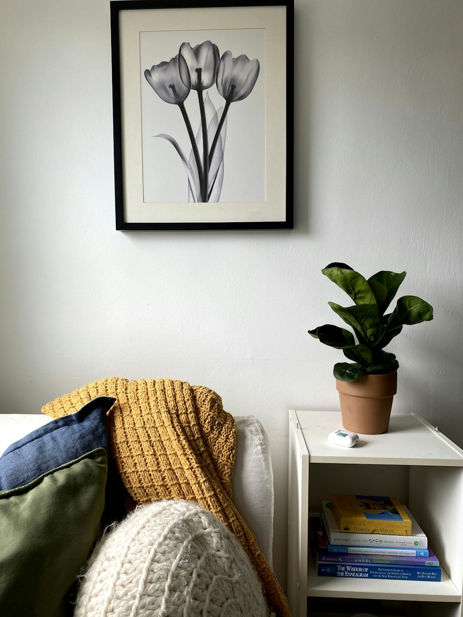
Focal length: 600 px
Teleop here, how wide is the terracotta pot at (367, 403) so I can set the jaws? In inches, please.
Approx. 4.9 inches
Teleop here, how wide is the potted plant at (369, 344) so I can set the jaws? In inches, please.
Approx. 9.4 inches
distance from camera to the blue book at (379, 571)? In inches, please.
Approx. 44.3 inches
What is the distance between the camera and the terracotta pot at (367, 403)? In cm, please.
Approx. 118.7 centimeters
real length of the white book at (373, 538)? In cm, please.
Approx. 19.6 centimeters
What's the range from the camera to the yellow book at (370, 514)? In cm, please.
Approx. 117.5 centimeters
